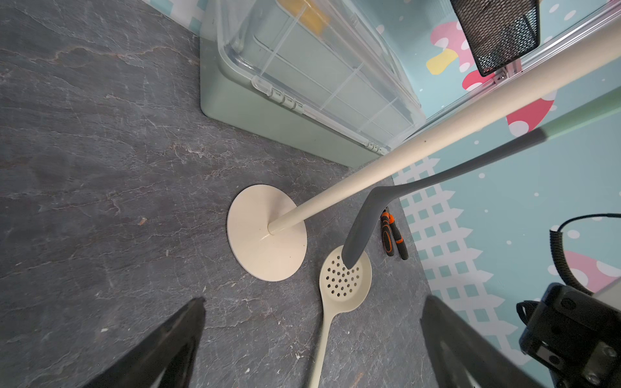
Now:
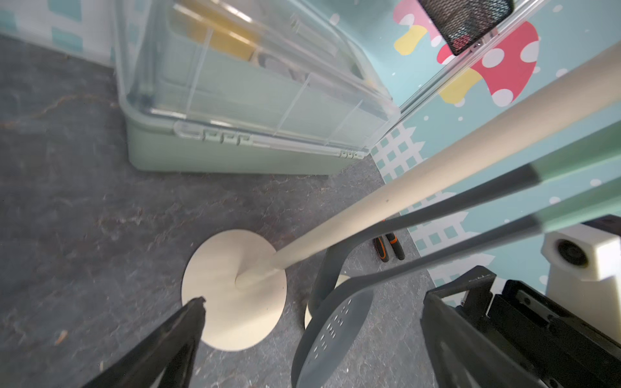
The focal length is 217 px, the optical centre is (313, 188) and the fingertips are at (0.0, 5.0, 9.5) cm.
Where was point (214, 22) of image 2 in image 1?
[306, 0]
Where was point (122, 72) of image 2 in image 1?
[222, 28]
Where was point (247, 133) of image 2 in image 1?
[301, 101]
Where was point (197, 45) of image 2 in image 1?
[291, 16]
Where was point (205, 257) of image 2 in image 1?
[246, 199]
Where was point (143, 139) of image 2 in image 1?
[223, 86]
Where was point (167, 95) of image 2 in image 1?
[254, 53]
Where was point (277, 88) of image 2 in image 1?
[334, 68]
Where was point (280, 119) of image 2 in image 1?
[328, 97]
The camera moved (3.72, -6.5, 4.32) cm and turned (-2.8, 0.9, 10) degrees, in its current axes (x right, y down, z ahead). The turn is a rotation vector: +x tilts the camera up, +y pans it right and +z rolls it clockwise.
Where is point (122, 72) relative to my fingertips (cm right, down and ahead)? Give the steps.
In image 1: (222, 28)
Lens distortion: small
Without the rotation = (222, 28) rotated by (2.8, -0.9, -10) degrees = (186, 29)
Parallax in x = 186 - 122 = 64 px
Pixels from centre = 186 - 313 = -127 px
Depth = (focal length * move right - pixels from centre * move ahead) / parallax = (217 * 3.72 - (-127) * 4.32) / 64 = (807.24 - (-548.64)) / 64 = 1355.88 / 64 = 21.2 cm
Right of the camera: about -18.7 cm
Down from the camera: about -10.6 cm
From the fingertips = (right, down, depth) - fingertips = (-18.7, -10.6, 21.2) - (0.0, 5.0, 9.5) = (-18.7, -15.6, 11.7) cm
Between the fingers? no
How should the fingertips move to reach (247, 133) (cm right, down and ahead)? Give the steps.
In image 1: (301, 101)
Lens distortion: small, but non-square pixels can throw off triangulation
Estimated depth: about 27.0 cm
Right of the camera: about -8.2 cm
Down from the camera: about -6.5 cm
From the fingertips = (right, down, depth) - fingertips = (-8.2, -6.5, 27.0) - (0.0, 5.0, 9.5) = (-8.2, -11.5, 17.5) cm
Between the fingers? no
